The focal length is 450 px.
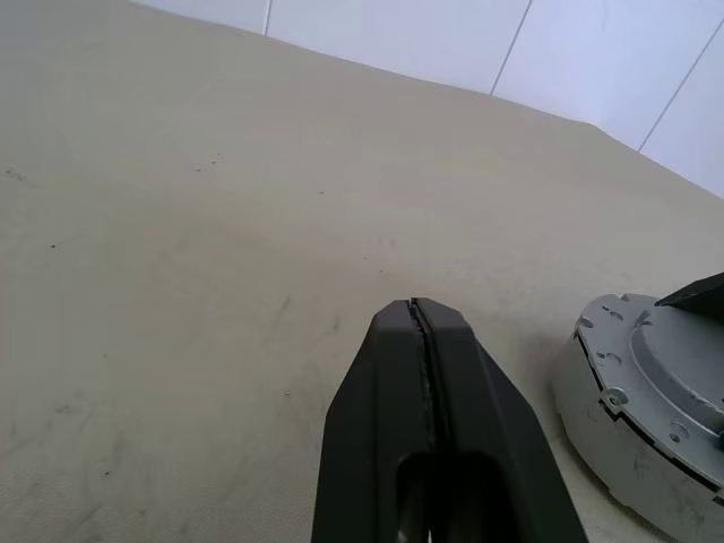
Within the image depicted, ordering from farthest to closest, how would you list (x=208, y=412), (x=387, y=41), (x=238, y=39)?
(x=387, y=41) → (x=238, y=39) → (x=208, y=412)

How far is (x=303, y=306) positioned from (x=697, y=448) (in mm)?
130

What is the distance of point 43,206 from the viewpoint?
16.6 centimetres

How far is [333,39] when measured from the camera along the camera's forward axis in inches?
22.47

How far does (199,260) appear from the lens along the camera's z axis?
0.170 metres

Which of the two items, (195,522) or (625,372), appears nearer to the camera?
(195,522)

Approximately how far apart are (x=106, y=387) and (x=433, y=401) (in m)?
0.100

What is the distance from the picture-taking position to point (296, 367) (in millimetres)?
144

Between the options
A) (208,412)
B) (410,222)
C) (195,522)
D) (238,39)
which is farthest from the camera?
(238,39)

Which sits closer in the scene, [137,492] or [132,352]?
[137,492]

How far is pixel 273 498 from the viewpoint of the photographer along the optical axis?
109 millimetres

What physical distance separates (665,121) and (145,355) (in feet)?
3.130

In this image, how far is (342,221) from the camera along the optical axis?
0.226 metres

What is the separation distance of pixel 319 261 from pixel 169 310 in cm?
6.8

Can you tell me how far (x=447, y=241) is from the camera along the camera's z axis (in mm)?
240

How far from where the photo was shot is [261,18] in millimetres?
534

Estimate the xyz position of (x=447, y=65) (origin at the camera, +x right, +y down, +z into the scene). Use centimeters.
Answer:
(11.8, -30.3, 63.5)

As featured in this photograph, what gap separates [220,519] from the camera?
10.2cm

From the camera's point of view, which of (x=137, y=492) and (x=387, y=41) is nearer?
(x=137, y=492)

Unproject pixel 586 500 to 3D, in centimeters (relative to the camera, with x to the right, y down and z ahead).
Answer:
(6.8, 7.0, 13.5)

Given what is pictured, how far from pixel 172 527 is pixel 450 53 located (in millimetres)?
667

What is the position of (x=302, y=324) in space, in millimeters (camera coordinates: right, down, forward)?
(-23, 18, 160)

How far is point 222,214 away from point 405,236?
9.2 centimetres
